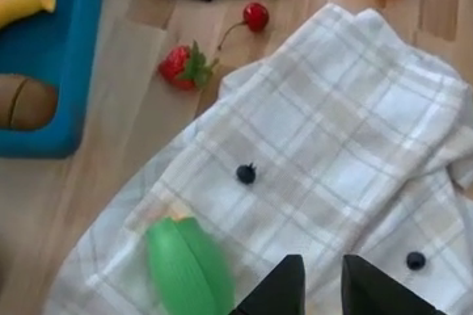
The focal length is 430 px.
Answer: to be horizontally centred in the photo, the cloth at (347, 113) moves left.
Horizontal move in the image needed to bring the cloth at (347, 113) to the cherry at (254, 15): left.
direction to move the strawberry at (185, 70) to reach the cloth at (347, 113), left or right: right
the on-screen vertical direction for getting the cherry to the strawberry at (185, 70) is down
